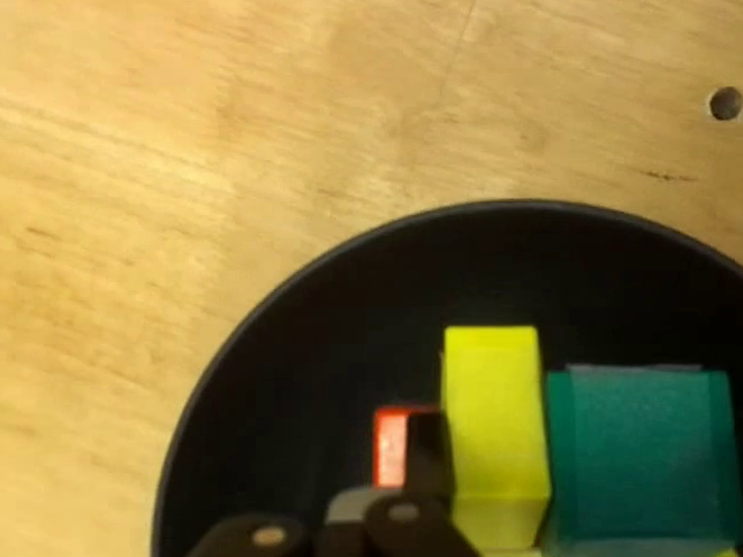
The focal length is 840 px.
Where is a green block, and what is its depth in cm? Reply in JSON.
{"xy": [642, 440], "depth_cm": 15.8}
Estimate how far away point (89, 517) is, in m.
0.28
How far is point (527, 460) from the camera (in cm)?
15.8
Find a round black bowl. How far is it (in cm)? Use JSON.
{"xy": [723, 325], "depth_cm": 20.7}
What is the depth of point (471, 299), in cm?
22.7
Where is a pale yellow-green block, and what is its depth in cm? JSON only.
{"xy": [493, 359], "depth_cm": 17.0}
